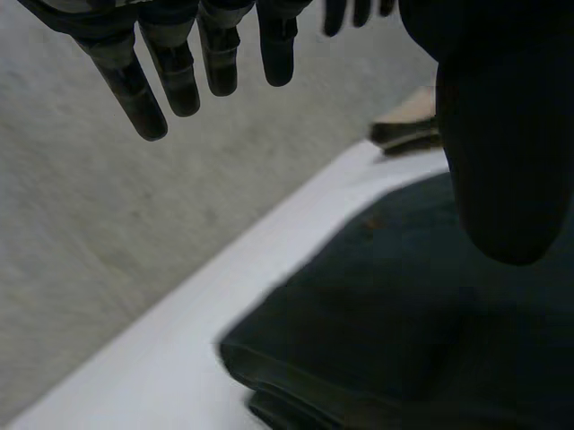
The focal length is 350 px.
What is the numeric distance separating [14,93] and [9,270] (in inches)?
10.57

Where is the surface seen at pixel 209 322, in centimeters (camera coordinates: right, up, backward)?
(-9.6, -12.8, -42.8)

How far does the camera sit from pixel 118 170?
0.606 metres

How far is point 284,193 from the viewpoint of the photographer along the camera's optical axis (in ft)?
2.612

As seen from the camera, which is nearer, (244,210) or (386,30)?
(244,210)

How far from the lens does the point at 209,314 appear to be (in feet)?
1.478

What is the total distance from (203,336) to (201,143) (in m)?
0.411

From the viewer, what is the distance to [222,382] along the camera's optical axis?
30.6 centimetres

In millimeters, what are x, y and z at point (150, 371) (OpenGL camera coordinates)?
(-157, -176, -400)

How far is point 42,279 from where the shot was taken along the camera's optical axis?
0.536 metres

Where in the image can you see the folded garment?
[404,323]

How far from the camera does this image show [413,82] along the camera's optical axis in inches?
42.83

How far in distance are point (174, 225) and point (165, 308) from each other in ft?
0.511

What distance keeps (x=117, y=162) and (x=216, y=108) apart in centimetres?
22.6

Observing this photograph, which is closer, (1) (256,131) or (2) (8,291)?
(2) (8,291)

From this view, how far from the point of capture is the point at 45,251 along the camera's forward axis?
0.539 m

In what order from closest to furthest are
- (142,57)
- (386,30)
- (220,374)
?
1. (220,374)
2. (142,57)
3. (386,30)

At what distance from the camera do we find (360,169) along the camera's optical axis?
26.11 inches
